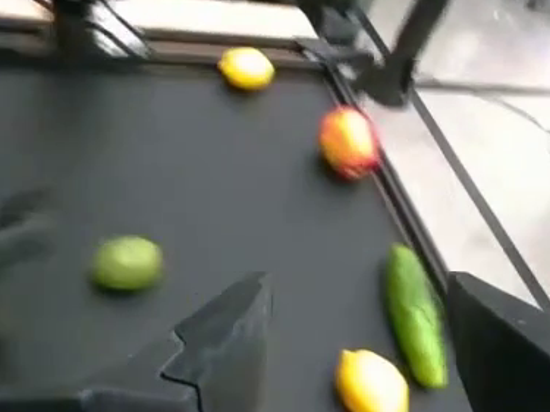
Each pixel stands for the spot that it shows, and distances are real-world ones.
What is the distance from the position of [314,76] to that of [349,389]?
0.493 metres

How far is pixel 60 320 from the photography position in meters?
0.429

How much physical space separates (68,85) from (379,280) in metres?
0.445

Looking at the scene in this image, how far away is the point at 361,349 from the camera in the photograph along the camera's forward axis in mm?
477

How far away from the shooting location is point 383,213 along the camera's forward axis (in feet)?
1.973

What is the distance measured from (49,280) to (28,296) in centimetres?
2.1

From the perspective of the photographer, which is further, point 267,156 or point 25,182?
point 267,156

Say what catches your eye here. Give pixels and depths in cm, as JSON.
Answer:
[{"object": "round green lime", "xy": [128, 261], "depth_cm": 43.2}]

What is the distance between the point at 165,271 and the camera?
0.481 meters

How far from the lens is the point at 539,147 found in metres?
2.355

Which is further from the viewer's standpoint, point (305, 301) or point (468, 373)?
point (305, 301)

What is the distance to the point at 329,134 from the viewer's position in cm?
59.2

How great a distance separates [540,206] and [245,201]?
6.392 feet

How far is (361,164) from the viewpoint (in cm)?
58.8

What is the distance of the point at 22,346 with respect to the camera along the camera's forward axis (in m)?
0.409

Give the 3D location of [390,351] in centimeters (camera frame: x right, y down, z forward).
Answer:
(12.2, 15.2, 48.4)

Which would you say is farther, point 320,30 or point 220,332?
point 320,30

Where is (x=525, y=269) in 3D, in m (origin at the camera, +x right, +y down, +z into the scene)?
(0.994, 0.250, 1.784)
